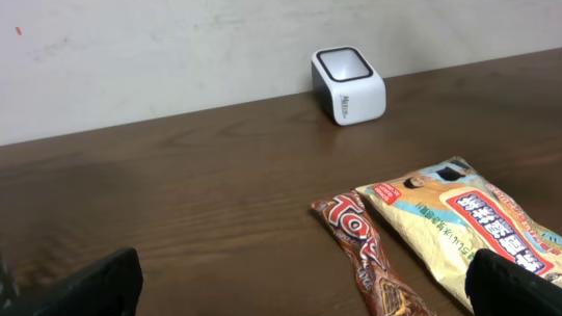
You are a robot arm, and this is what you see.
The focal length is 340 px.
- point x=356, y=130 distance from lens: 0.50 metres
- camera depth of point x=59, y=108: 0.55 metres
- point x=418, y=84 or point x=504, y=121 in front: Point x=504, y=121
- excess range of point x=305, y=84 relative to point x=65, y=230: 0.26 metres
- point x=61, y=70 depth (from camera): 0.53 metres
